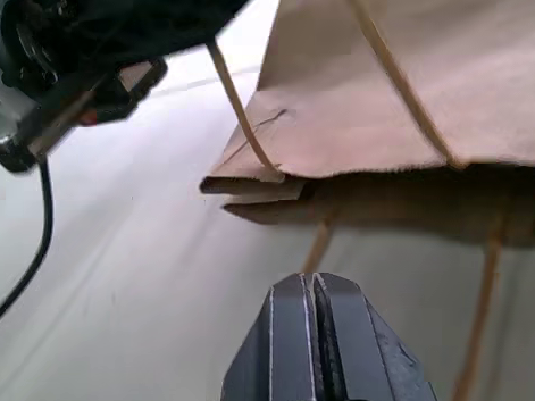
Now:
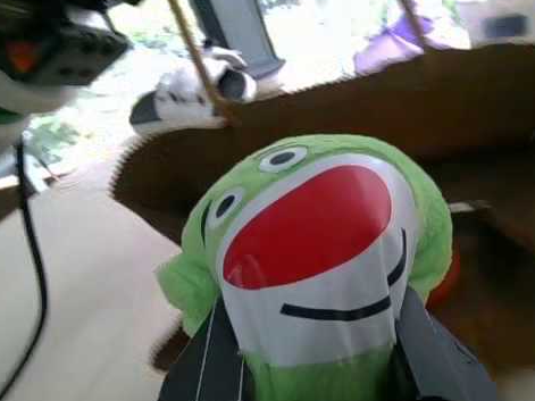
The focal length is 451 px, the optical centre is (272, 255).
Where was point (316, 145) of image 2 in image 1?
moved
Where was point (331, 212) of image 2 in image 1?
moved
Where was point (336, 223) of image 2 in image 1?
moved
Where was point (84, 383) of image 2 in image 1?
[72, 284]
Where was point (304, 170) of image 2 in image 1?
moved
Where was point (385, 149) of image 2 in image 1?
moved
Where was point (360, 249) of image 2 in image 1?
moved
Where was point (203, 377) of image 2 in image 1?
on the gripper
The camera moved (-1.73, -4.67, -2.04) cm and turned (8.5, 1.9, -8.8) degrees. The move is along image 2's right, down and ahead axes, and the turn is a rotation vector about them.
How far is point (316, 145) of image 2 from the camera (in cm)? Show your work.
In image 1: it moved, so can't triangulate
Depth ≈ 8.4 cm
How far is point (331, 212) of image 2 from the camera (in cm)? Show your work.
In image 1: it moved, so can't triangulate
Depth ≈ 6.9 cm
